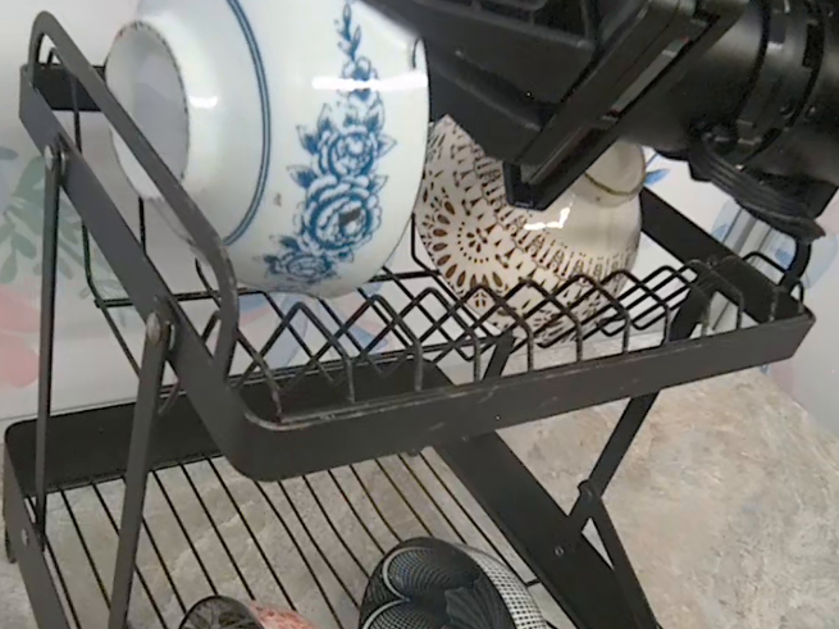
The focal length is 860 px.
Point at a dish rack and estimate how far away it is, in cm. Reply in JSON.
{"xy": [304, 440], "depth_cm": 21.6}
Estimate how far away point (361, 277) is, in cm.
26.5
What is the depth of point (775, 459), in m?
0.737
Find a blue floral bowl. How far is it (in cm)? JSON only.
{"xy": [269, 82], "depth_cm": 22.5}
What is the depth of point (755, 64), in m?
0.253
